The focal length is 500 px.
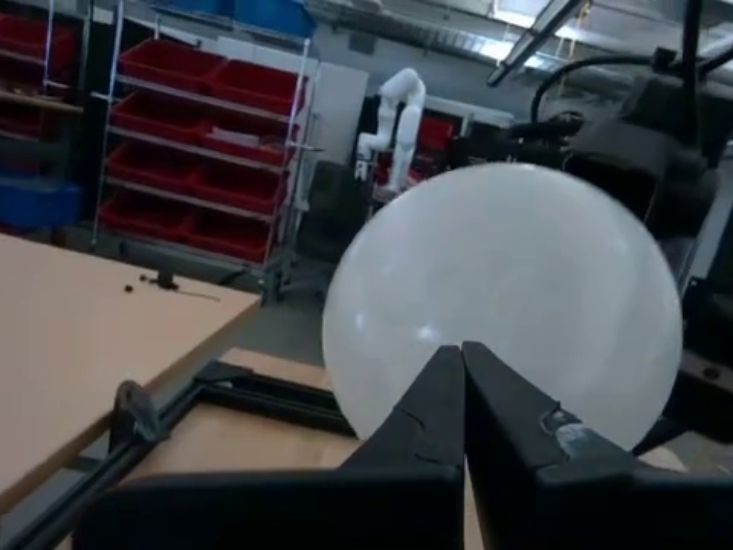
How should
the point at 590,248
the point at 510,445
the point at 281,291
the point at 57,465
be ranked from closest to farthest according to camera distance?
the point at 510,445 → the point at 590,248 → the point at 57,465 → the point at 281,291

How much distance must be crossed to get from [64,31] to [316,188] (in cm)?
223.8

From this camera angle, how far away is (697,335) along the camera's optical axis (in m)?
0.21

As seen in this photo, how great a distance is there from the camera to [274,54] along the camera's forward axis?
358.5 cm

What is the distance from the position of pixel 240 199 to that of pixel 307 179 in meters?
0.55

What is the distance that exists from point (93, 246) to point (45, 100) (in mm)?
973

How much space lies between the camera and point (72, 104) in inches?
144.52

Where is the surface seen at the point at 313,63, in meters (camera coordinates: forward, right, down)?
(3.524, -0.361, -1.483)

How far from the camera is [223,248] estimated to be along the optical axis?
11.654 feet

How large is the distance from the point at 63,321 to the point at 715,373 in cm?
83.5

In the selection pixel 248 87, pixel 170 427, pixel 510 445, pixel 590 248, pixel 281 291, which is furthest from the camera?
pixel 281 291

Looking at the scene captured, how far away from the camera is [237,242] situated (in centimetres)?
359.4

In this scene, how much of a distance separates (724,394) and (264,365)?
656 mm

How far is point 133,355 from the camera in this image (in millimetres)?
722

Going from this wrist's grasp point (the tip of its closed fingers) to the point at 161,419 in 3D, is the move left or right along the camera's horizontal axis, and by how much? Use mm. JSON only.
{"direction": "left", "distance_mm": 241}

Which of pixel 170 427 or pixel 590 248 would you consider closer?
pixel 590 248

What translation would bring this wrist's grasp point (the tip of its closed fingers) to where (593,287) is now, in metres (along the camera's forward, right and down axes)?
(0.042, 0.050, -0.016)

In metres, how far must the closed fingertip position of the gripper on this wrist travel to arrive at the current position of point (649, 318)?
0.08

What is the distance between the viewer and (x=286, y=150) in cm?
341.5

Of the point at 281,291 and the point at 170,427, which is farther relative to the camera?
the point at 281,291

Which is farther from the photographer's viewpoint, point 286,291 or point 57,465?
point 286,291

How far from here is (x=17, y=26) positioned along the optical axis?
3993mm

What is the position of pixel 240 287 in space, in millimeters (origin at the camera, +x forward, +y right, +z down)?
(3696, -902, 95)

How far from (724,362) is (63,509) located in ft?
1.57

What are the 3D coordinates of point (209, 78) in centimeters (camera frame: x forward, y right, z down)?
(337.5, -102.1, -129.3)

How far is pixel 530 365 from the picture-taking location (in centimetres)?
14.2

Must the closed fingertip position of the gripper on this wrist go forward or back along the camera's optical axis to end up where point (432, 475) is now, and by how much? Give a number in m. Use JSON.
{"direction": "back", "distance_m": 0.072}
